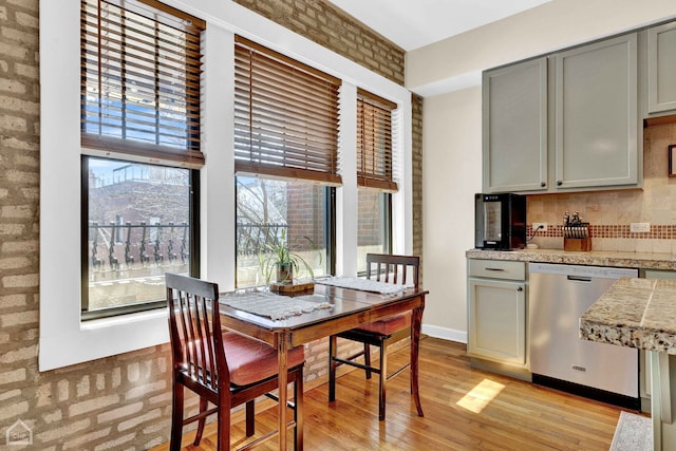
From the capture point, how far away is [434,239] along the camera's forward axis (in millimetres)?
4180

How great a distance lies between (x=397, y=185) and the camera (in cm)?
393

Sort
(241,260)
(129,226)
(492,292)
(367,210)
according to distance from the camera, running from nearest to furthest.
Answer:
(129,226), (241,260), (492,292), (367,210)

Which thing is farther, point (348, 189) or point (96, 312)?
point (348, 189)

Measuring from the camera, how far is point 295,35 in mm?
2809

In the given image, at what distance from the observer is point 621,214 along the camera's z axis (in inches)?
121

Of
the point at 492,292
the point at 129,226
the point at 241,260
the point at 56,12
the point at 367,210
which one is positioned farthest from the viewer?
the point at 367,210

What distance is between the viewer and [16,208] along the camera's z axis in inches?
65.8

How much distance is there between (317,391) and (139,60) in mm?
2431

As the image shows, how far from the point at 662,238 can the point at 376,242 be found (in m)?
2.29

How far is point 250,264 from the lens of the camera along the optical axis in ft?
8.83

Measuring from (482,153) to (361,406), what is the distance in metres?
2.40

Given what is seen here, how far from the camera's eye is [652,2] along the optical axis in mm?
2660

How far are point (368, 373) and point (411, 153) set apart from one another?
2226 millimetres

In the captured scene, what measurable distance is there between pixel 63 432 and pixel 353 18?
137 inches

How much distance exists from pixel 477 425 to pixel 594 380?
38.2 inches

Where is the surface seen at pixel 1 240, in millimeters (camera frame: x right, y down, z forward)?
(-1434, 63, 1629)

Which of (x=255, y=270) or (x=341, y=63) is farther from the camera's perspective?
(x=341, y=63)

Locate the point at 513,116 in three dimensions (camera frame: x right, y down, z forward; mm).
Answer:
(1491, -922, 3238)

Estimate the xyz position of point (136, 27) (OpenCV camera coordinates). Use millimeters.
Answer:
(-1108, -1087, 2104)

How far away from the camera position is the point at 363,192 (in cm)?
373

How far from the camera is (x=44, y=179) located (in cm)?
171

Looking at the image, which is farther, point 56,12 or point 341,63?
point 341,63
